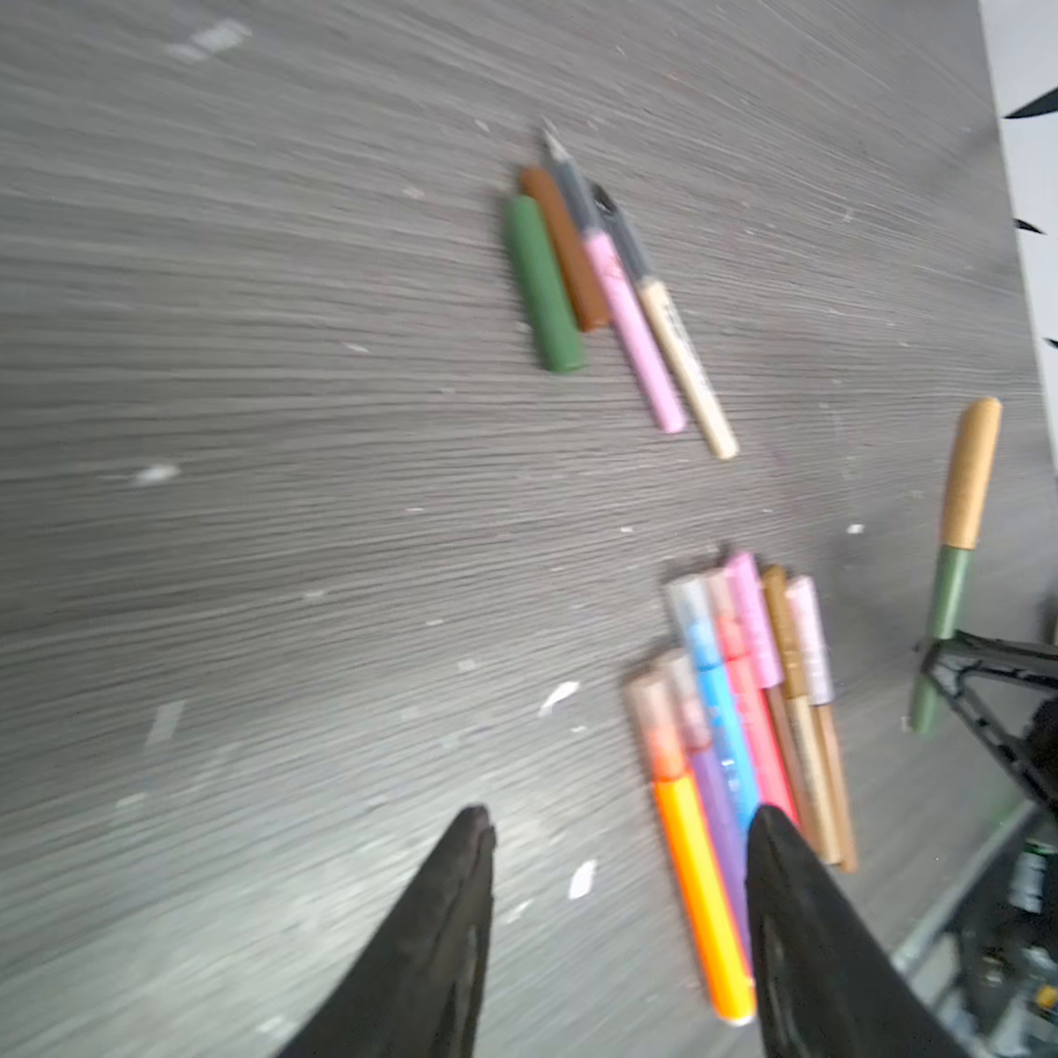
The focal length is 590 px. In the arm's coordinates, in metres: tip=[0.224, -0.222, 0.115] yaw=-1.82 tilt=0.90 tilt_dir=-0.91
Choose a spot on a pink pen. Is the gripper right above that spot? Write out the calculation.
Pink pen: pixel (579, 200)
Where the gripper would land: (391, 748)
Error right in the picture: about 0.056 m
Error up in the picture: about 0.190 m
Picture right, in the arm's axes = (cos(yaw), sin(yaw)) = (cos(-1.82), sin(-1.82)) = (-0.247, -0.969)
Picture up, in the arm's axes = (-sin(yaw), cos(yaw)) = (0.969, -0.247)
Move = error right * picture right + error up * picture up = 0.056 * (-0.247, -0.969) + 0.190 * (0.969, -0.247) = (0.170, -0.101) m
Target = tip + move = (0.224, -0.222) + (0.170, -0.101) = (0.394, -0.323) m
Distance to move = sqrt(0.170^2 + (-0.101)^2) = 0.198 m
Lined up (within 0.02 m)? 0.198 >= 0.02, so no
